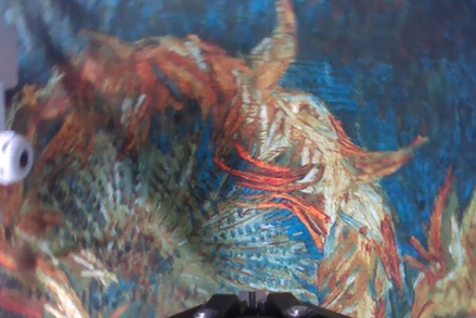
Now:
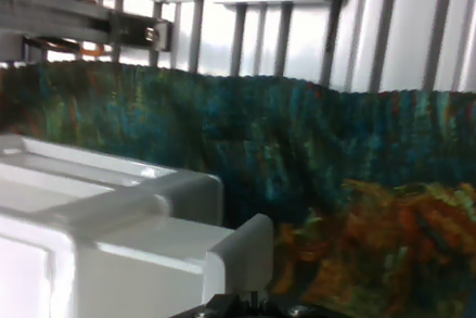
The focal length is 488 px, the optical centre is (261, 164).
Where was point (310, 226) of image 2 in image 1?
[54, 85]
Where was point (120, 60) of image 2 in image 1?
out of view
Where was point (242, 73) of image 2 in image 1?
out of view
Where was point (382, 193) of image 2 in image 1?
[121, 47]
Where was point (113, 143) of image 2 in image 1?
out of view
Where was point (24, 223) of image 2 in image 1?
out of view
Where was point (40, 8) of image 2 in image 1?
out of view
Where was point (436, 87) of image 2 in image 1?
out of view
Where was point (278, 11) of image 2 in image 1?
out of view
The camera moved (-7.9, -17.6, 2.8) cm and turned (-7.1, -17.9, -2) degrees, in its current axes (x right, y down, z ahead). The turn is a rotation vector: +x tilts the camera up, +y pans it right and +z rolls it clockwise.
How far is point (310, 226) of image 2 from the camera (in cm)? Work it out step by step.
In image 1: (54, 85)
Lens distortion: small
With the camera's turn undone = (54, 85) rotated by (7.1, 17.9, 2) degrees = (218, 25)
Parallax in y = 25 - 226 = -201 px
Pixels from centre = 25 - 164 = -139 px
Depth = (focal length · move down - pixels from centre · move ahead) / parallax = (488 · (-17.6) - (-139) · 2.8) / (-201) = (-8588.8 - (-389.2)) / (-201) = -8199.6 / (-201) = 40.8 cm
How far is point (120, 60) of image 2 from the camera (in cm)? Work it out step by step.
In image 1: out of view, so can't triangulate
Depth ≈ 45.1 cm
